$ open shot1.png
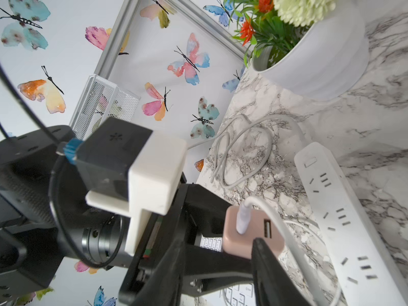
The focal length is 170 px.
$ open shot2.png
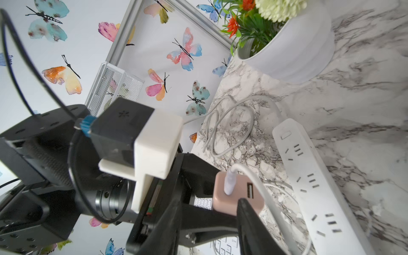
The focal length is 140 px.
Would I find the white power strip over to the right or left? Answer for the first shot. right
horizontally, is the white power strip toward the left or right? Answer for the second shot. right
